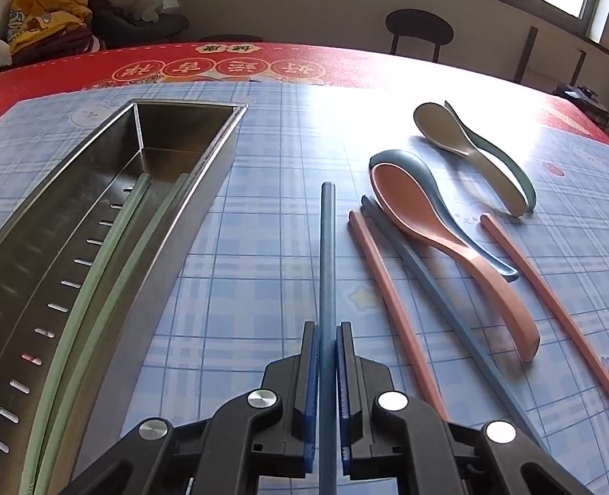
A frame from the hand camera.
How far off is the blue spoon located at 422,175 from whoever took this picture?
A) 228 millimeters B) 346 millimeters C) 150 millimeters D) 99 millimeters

A) 228 millimeters

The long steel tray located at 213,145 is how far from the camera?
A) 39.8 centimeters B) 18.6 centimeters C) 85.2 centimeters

B) 18.6 centimeters

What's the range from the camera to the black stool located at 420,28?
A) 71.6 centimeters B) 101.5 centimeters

B) 101.5 centimeters

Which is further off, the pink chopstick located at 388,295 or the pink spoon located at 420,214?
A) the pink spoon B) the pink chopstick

A) the pink spoon

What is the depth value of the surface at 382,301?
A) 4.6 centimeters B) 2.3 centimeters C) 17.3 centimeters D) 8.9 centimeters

C) 17.3 centimeters

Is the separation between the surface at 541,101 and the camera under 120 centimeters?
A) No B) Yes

B) Yes

